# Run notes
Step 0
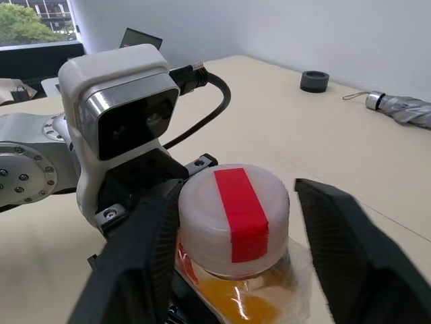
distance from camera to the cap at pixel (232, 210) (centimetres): 8.8
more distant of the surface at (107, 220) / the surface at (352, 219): surface at (107, 220)
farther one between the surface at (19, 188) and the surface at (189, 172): surface at (19, 188)
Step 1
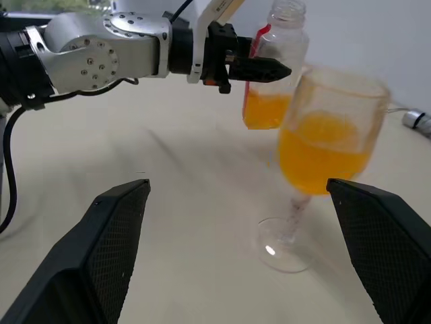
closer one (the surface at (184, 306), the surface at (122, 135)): surface at (184, 306)
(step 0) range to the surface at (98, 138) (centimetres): 12.0
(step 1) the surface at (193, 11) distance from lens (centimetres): 25.5
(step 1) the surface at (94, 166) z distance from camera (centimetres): 34.5
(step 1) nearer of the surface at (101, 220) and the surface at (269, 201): surface at (101, 220)
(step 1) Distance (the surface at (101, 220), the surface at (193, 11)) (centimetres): 24.7
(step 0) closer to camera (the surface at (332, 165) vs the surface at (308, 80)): surface at (332, 165)
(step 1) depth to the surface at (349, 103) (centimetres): 16.9
